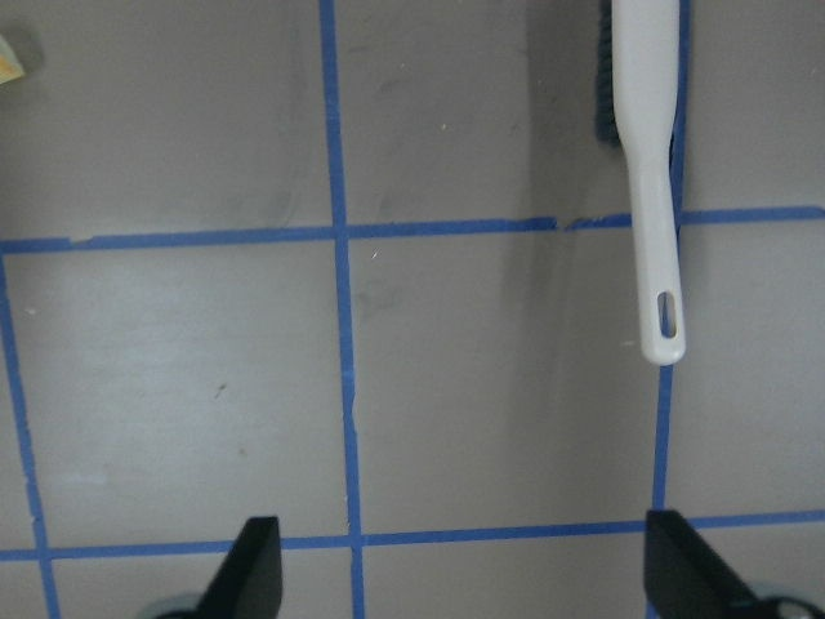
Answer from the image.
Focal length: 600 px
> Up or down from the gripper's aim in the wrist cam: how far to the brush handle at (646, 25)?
up 20.8 cm
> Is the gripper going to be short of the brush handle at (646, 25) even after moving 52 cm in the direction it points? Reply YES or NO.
NO
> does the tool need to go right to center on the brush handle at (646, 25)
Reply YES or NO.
YES
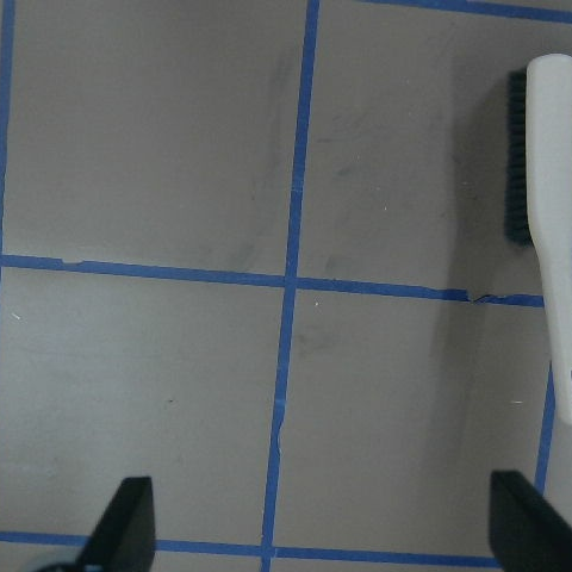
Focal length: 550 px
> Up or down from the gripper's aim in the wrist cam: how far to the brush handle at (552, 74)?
up 19.2 cm
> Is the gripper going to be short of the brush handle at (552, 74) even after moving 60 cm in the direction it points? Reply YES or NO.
NO
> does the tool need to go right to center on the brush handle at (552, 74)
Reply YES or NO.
YES
